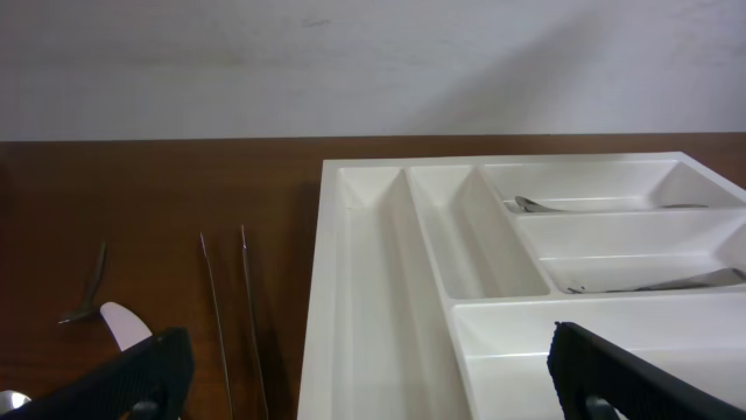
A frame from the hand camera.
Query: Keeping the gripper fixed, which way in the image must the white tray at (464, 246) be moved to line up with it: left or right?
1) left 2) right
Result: 1
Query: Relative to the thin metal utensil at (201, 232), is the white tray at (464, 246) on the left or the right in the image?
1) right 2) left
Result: 1
